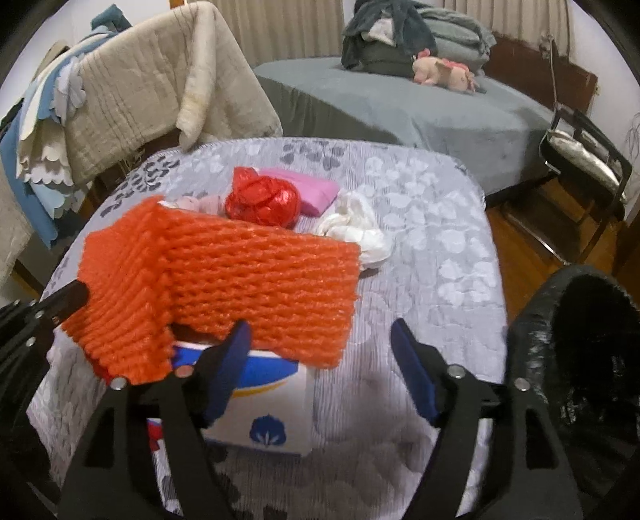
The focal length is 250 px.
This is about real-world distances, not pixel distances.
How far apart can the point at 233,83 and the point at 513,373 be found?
0.607m

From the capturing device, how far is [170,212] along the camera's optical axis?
0.350 feet

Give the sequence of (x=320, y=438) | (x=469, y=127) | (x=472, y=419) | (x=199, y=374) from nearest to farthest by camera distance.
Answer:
(x=472, y=419), (x=199, y=374), (x=320, y=438), (x=469, y=127)

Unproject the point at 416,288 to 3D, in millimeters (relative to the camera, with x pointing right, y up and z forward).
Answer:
(70, -19, 170)

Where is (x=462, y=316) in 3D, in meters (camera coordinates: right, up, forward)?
(0.100, -0.038, 0.150)

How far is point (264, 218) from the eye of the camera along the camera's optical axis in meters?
0.191

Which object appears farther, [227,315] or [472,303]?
[472,303]

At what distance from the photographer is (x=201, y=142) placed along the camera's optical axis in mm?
363

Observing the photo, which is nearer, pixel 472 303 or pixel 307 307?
pixel 307 307

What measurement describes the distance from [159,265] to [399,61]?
4.534ft

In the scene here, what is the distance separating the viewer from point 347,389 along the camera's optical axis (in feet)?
0.437

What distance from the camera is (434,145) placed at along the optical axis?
53.2 cm

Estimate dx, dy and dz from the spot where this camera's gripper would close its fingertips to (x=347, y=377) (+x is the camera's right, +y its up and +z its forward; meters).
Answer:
(0.015, -0.034, 0.009)

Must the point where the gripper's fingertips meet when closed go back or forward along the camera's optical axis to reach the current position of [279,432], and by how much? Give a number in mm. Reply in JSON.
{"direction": "back", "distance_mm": 36}

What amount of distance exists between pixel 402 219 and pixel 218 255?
0.164 meters

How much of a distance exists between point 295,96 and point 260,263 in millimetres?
1040

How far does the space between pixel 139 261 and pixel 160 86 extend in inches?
17.97

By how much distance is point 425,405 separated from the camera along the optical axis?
67 millimetres

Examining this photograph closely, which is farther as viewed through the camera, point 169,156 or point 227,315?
point 169,156

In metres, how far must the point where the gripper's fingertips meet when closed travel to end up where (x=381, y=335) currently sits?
0.046

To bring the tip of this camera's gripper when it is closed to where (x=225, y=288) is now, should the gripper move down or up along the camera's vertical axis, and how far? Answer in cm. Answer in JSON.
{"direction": "up", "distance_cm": 2.3}

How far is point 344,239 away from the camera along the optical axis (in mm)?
164

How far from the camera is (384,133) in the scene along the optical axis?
1.619 feet

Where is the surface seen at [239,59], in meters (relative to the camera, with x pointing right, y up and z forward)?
(-0.170, 0.420, 0.354)

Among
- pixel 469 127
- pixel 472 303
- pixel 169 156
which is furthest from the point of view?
pixel 469 127

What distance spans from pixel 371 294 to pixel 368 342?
37 millimetres

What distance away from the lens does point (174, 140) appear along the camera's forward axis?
41.1 cm
